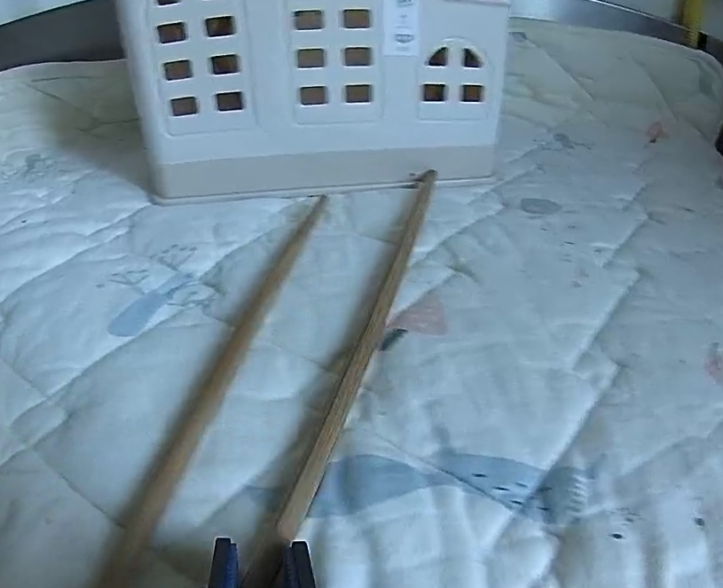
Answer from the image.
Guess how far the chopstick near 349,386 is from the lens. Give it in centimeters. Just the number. 16.8
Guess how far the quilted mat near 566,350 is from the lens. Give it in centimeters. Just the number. 18.8
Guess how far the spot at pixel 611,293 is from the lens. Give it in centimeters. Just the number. 22.2
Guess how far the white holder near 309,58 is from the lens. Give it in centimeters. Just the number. 24.3
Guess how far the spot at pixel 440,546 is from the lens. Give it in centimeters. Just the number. 12.4
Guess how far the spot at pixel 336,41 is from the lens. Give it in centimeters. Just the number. 24.0
